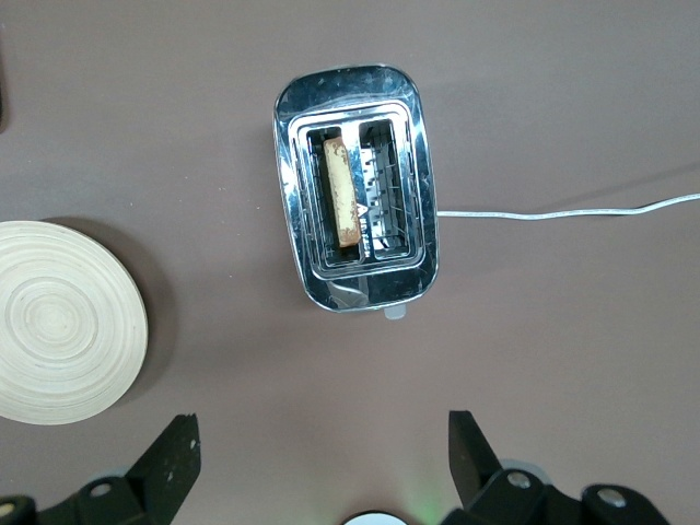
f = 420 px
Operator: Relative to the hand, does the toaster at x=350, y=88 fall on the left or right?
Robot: right
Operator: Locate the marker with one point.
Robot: Can't see any marker.
